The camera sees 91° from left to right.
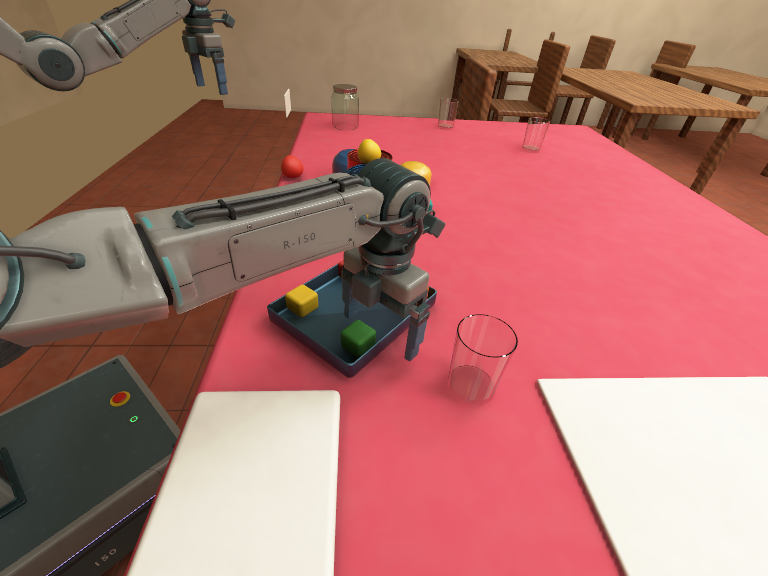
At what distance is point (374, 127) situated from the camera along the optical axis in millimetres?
1460

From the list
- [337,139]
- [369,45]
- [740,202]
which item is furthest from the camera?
[369,45]

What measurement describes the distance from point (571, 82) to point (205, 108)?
3.729 m

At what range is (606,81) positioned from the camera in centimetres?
290.9

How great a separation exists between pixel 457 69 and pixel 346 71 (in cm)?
122.4

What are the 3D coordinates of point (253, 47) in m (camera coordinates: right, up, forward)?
(-1.371, 2.526, 3.964)

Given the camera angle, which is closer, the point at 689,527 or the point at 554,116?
the point at 689,527

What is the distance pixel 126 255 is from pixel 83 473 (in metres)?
0.936

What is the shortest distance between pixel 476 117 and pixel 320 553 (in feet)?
6.355

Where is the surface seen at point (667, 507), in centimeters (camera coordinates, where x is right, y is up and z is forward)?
(30.5, -23.6, 40.6)

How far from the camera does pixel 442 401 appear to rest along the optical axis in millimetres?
503

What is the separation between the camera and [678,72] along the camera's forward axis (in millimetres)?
3718

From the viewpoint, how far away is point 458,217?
0.917 m

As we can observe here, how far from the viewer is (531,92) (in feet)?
11.256

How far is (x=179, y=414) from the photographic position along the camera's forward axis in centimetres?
129.5

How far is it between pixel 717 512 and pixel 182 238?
0.588 metres

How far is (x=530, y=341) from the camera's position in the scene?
60.1cm

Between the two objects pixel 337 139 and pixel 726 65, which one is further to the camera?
pixel 726 65

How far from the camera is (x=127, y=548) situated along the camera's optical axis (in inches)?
36.96

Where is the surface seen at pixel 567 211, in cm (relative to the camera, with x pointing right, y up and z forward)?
(47.6, 19.9, 98.0)

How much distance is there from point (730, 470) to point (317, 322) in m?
0.560

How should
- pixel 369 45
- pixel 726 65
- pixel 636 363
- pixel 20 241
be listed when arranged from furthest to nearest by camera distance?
pixel 726 65
pixel 369 45
pixel 636 363
pixel 20 241

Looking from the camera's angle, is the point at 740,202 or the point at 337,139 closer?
the point at 337,139
